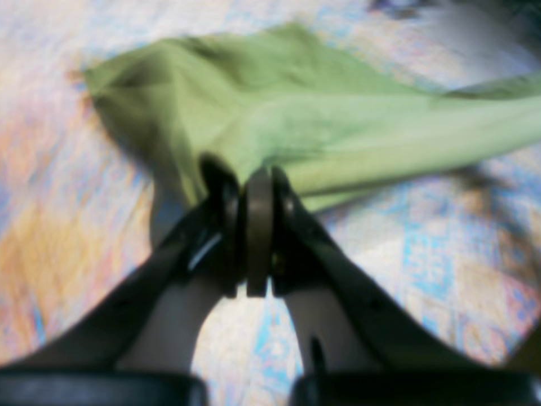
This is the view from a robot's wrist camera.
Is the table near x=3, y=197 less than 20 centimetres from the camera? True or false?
False.

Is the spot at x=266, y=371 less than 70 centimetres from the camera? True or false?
True.

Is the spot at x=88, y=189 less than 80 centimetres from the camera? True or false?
True.

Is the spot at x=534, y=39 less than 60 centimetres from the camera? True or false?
False.

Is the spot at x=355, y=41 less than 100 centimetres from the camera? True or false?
True.

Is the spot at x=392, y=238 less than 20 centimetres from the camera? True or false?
False.

